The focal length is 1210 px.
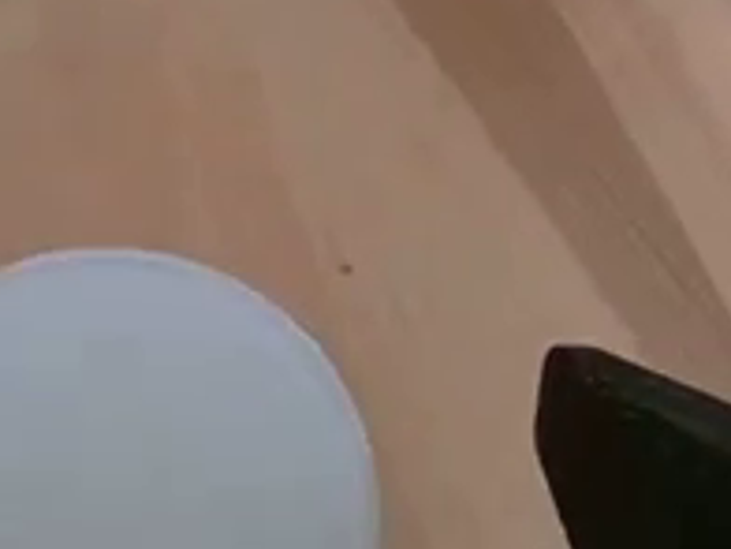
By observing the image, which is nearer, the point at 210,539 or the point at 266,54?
the point at 210,539

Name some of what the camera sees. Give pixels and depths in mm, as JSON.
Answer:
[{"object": "white cap", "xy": [110, 520], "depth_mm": 105}]

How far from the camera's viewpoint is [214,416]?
4.21 inches

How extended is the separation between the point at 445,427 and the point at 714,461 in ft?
0.296

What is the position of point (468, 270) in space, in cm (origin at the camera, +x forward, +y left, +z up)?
(18.3, -1.3, 0.1)

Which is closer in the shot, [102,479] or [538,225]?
[102,479]

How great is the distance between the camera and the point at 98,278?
103mm

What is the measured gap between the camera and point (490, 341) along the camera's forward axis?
18.3 cm

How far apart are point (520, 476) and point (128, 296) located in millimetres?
93

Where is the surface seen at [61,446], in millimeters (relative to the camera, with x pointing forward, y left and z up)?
(103, 26, -15)

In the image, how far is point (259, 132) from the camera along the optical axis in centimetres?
17.4

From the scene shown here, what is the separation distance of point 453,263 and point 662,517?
0.286ft

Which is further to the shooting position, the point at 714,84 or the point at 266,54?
the point at 714,84

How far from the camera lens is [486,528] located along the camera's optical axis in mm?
181

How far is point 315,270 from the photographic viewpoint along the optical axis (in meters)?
0.175

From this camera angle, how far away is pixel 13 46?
163 millimetres

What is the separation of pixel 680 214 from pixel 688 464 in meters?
0.104

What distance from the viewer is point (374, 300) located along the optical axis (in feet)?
0.584
